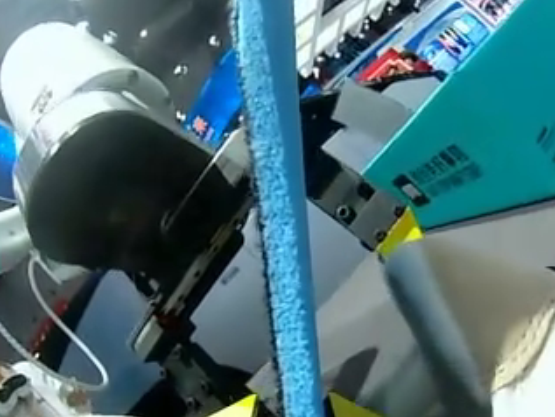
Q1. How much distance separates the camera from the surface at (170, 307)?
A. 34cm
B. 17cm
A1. B

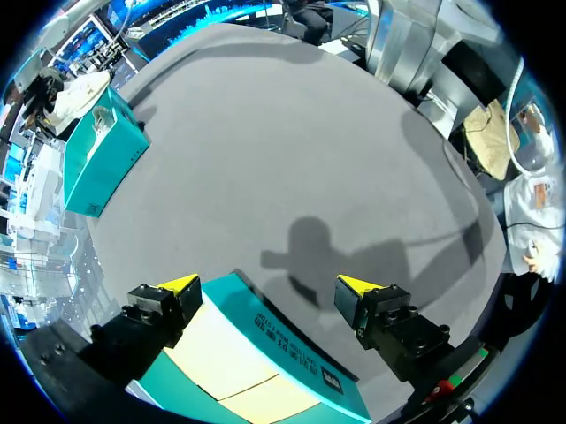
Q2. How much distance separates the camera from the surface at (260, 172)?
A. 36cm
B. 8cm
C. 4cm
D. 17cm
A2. A

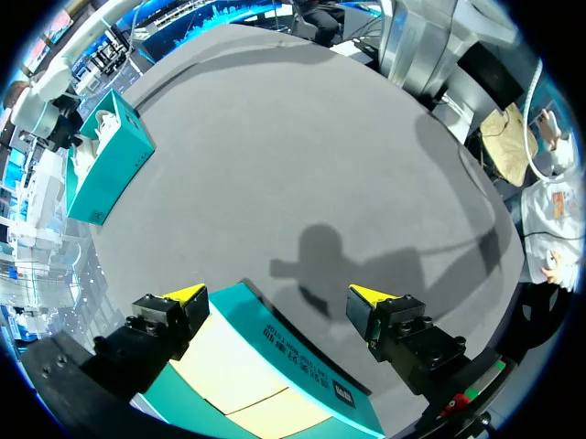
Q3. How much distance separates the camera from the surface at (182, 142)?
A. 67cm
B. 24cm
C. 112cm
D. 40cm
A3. D

